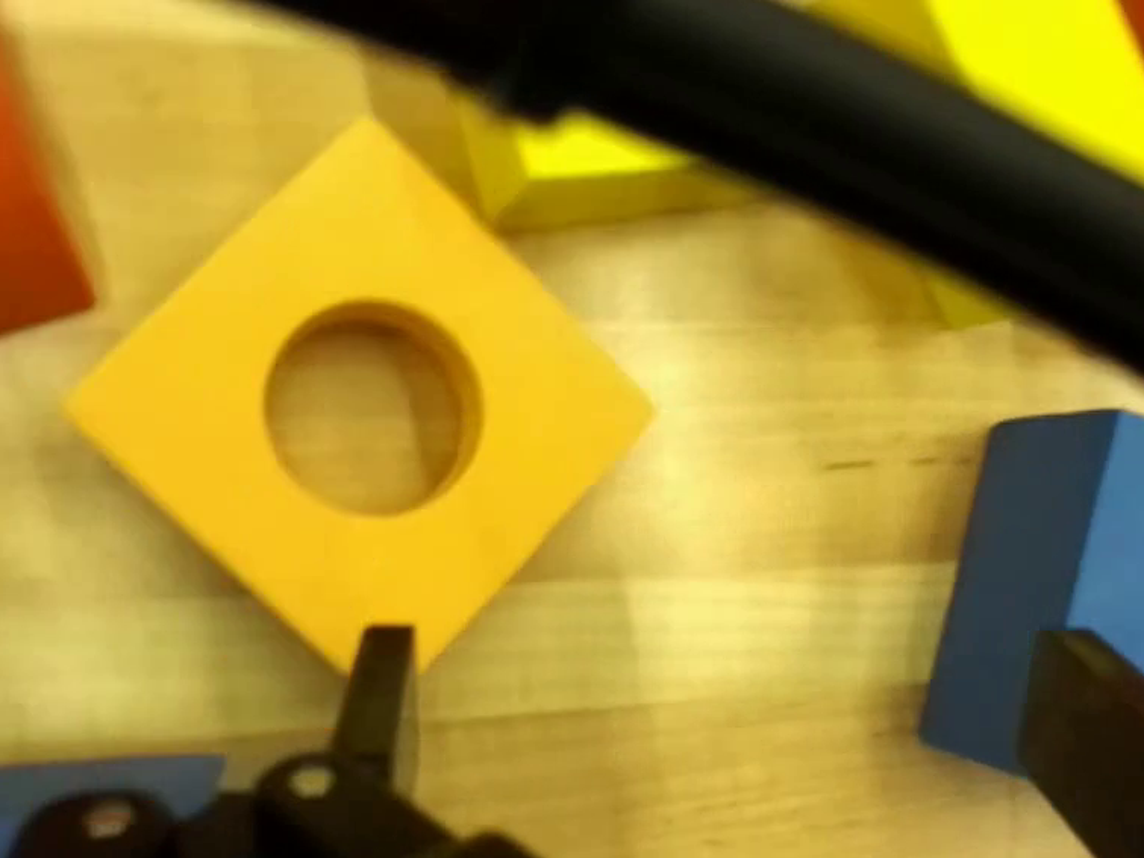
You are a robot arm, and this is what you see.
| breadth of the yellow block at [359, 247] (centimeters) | 7.6 |
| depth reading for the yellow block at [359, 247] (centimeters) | 19.6 |
